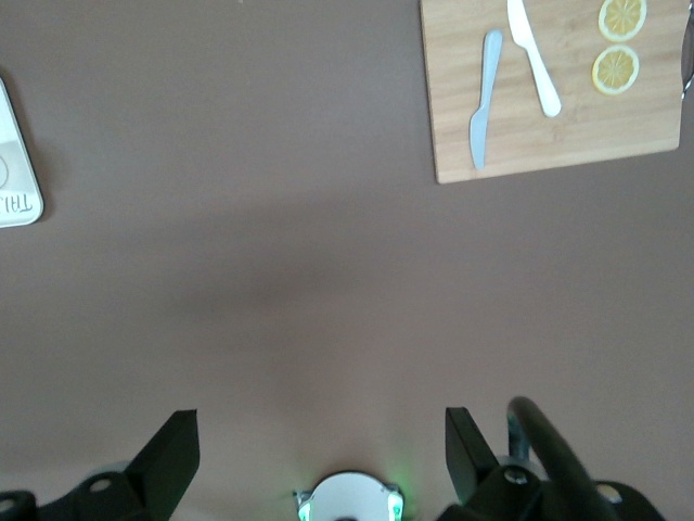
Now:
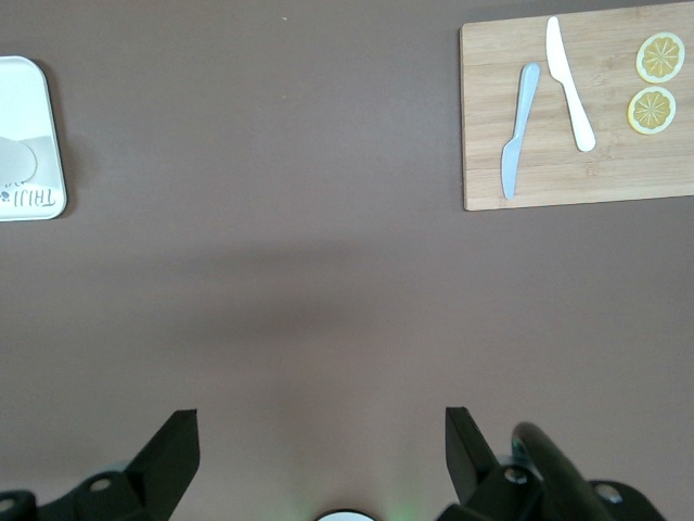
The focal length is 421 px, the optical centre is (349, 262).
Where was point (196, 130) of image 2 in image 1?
[164, 124]
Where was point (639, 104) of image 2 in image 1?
[602, 65]
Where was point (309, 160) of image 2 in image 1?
[280, 145]
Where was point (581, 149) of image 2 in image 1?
[547, 114]
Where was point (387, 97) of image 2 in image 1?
[352, 75]
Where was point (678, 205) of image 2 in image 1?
[644, 163]
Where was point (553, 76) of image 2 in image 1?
[516, 42]
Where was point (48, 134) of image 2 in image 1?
[14, 139]
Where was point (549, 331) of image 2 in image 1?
[525, 293]
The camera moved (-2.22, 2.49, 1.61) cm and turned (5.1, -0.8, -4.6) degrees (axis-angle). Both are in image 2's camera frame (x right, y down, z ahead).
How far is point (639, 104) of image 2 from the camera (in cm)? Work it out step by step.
In image 1: (602, 65)
Lens distortion: small
With the camera's turn undone = (602, 65) rotated by (-5.1, 0.8, 4.6) degrees = (614, 128)
Parallax in x = 614 - 639 = -25 px
Pixels from centre = 614 - 349 = 265 px
Depth = (focal length * move right - pixels from centre * move ahead) / parallax = (421 * (-2.22) - 265 * 1.61) / (-25) = (-934.62 - 426.65) / (-25) = -1361.27 / (-25) = 54.5 cm
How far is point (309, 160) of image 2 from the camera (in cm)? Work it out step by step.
In image 1: (280, 145)
Lens distortion: small
With the camera's turn undone = (280, 145) rotated by (-5.1, 0.8, 4.6) degrees = (295, 180)
Parallax in y = 180 - 160 = 20 px
Pixels from centre = 180 - 262 = -82 px
Depth = (focal length * move down - pixels from centre * move ahead) / parallax = (421 * 2.49 - (-82) * 1.61) / 20 = (1048.29 - (-132.02)) / 20 = 1180.31 / 20 = 59.0 cm
